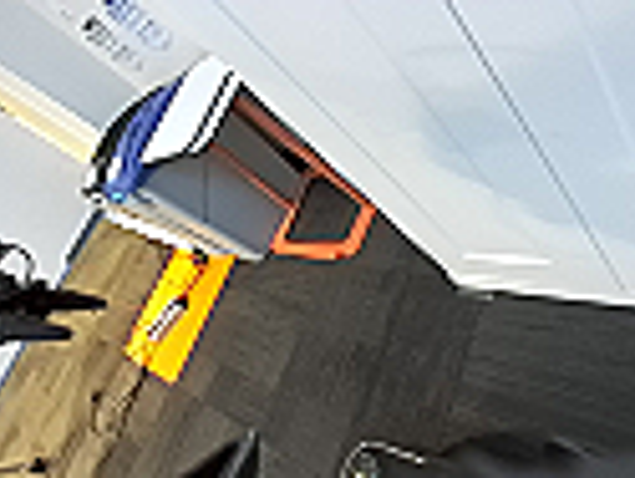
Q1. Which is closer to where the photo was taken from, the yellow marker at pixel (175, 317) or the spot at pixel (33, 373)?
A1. The yellow marker at pixel (175, 317) sits closer.

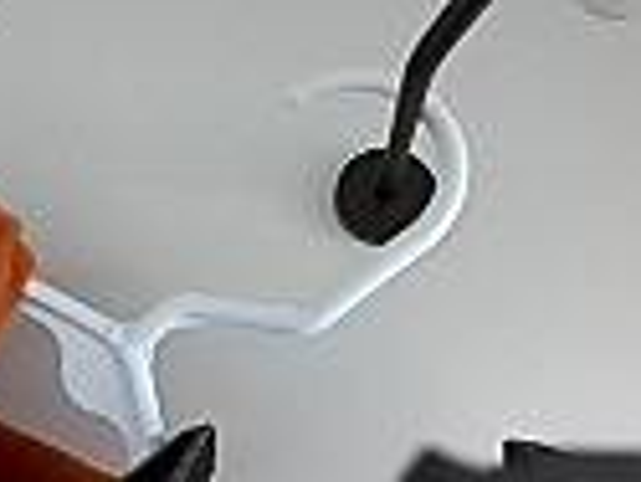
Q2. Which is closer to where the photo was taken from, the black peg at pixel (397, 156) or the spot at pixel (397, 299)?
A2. The black peg at pixel (397, 156) sits closer.

